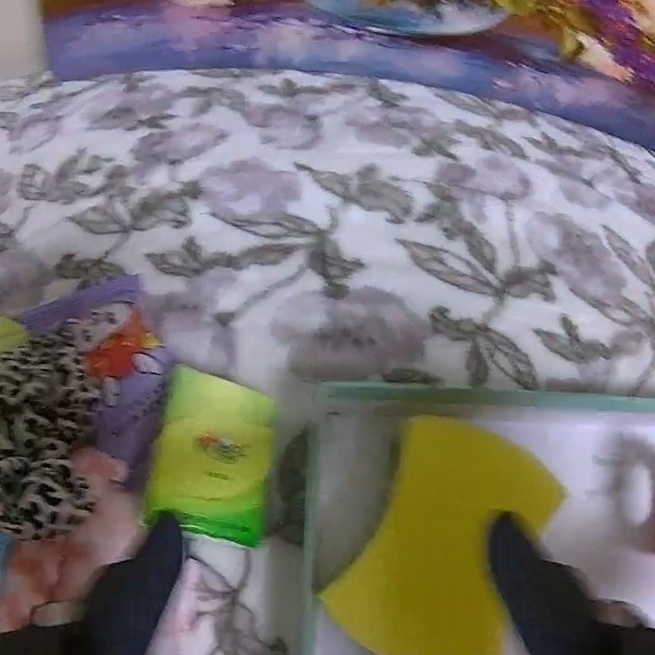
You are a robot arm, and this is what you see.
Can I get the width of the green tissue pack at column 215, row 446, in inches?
About 1.8 in
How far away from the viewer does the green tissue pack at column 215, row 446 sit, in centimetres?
About 18.1 cm
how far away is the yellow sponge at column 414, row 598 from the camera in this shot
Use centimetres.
About 16.2 cm
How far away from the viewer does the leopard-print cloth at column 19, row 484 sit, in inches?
About 5.4 in
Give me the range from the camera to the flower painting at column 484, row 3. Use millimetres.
About 268 mm
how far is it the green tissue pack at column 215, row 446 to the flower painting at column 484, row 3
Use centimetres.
About 37.1 cm
